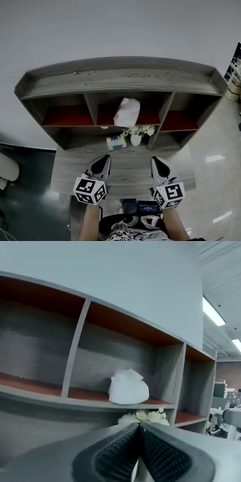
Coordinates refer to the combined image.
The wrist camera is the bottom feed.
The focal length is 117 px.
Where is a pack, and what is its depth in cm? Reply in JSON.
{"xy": [129, 387], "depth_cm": 26.1}
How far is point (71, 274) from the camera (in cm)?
29.0
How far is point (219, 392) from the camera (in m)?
2.171
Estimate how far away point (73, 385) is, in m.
0.314
